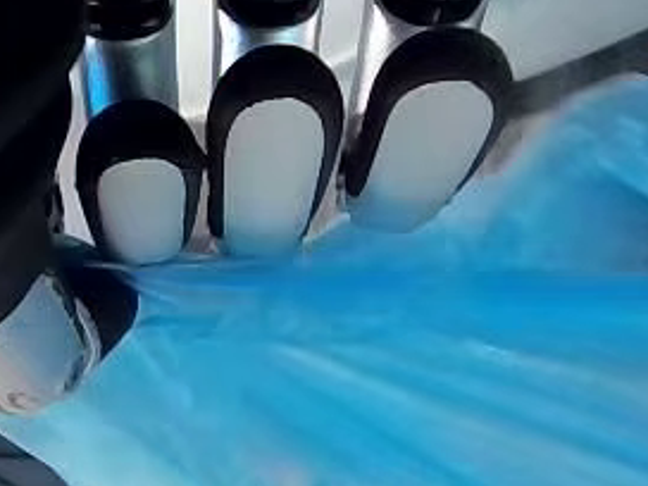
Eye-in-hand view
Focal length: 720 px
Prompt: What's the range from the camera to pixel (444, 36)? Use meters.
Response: 0.104

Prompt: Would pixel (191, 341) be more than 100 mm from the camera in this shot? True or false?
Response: true

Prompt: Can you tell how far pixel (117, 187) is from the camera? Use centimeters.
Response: 9.7

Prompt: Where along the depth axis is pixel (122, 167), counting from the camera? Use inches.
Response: 3.7

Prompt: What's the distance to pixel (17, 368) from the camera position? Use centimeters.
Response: 9.9

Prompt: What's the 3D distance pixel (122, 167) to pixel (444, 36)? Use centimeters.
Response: 4.6

